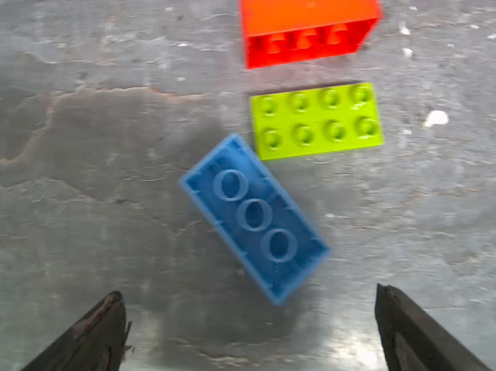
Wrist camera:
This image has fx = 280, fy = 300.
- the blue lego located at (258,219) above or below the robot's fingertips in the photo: above
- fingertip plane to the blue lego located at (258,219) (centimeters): 3.6
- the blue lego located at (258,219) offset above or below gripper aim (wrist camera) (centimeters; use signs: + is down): -0.8
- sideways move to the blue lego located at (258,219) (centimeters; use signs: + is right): 0.3
